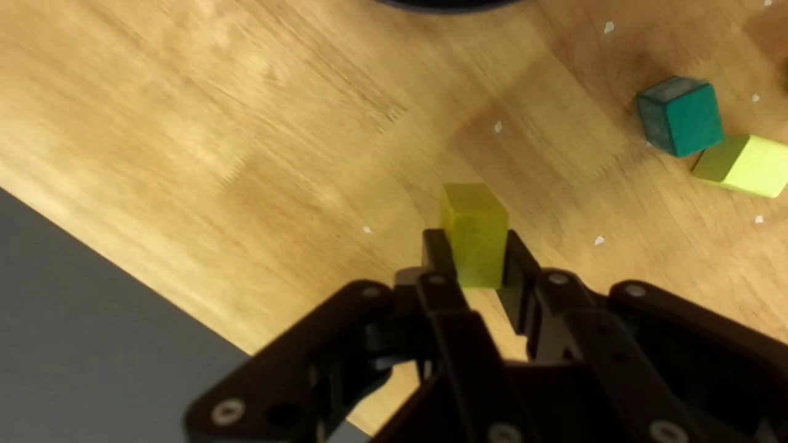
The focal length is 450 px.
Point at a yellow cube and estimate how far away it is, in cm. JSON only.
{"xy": [742, 165], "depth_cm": 24.5}
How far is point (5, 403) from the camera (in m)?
0.487
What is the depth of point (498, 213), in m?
0.152
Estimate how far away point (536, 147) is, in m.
0.276
